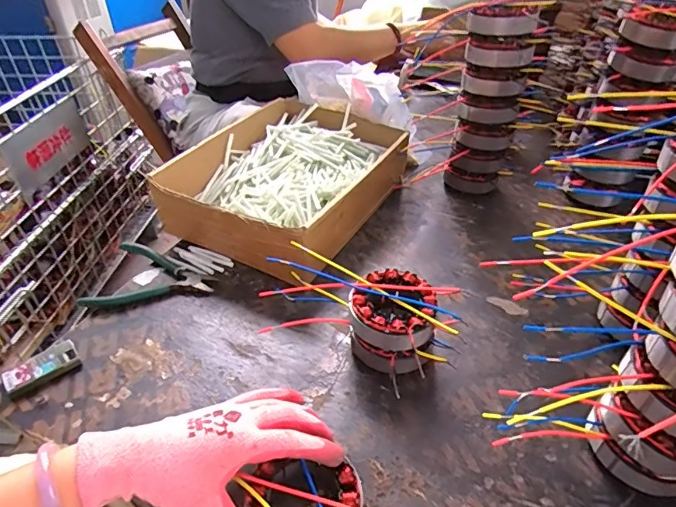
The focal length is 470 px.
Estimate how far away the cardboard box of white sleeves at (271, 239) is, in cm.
68.7
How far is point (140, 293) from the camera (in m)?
0.560
